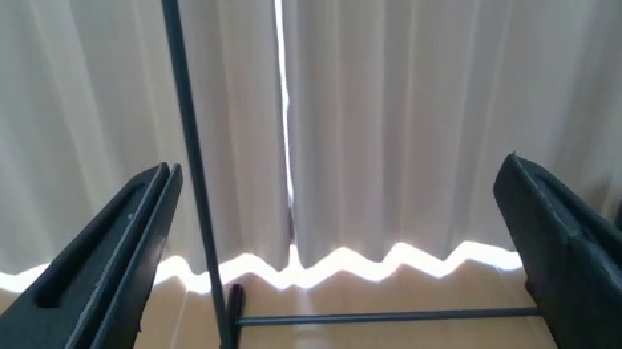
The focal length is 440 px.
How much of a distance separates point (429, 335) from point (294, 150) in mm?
517

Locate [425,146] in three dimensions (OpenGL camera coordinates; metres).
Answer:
(0.261, 0.063, -1.005)

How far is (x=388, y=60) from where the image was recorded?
904 mm

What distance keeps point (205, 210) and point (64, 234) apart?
21.53 inches

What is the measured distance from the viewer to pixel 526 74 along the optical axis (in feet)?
3.06

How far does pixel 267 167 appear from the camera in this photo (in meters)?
1.00

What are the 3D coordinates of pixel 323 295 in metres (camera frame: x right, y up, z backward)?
(0.028, -0.305, -1.077)

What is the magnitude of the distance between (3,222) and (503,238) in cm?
126.4

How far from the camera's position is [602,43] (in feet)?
2.98

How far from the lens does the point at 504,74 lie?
0.93 m

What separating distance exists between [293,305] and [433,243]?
39.7 cm

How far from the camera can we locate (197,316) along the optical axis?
1.00 m

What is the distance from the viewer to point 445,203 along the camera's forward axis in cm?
106.7

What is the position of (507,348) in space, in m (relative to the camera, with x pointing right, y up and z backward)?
(0.425, -0.380, -0.929)

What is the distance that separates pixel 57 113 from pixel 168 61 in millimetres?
287

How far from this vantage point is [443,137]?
39.14 inches

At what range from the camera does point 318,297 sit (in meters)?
1.07

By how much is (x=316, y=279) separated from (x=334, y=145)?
1.206 feet
